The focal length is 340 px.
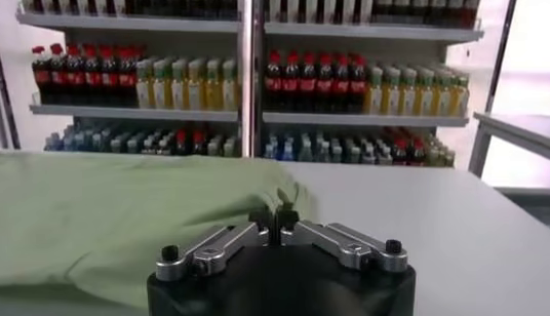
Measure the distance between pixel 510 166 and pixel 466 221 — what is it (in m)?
2.132

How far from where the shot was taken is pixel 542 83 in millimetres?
2007

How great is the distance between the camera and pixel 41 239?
38.6 cm

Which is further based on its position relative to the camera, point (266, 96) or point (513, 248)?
point (266, 96)

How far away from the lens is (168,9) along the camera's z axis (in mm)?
1409

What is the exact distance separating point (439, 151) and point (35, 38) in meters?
2.400

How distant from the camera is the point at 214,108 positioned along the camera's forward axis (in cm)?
147.8

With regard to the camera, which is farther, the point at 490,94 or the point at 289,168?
the point at 490,94

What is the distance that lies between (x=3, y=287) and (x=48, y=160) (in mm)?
368

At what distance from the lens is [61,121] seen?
2.276 metres

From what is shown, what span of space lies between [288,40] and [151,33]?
0.667 m

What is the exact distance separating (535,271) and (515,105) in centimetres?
209.1

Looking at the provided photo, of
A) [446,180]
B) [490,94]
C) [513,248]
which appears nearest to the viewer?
[513,248]

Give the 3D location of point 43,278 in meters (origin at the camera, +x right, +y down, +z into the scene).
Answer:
(-0.220, 0.114, 0.323)

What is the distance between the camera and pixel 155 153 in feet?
5.029

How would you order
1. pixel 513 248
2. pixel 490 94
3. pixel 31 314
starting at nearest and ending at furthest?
1. pixel 31 314
2. pixel 513 248
3. pixel 490 94

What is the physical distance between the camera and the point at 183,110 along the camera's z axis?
1.455 metres

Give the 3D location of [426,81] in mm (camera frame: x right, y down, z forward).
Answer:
(633, -319, 1411)

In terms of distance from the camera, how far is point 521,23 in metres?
1.894

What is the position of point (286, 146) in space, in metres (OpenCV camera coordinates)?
(0.053, -0.052, 1.528)

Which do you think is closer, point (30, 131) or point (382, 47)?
point (382, 47)

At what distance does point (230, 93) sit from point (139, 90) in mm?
388

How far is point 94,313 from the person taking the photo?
303 millimetres
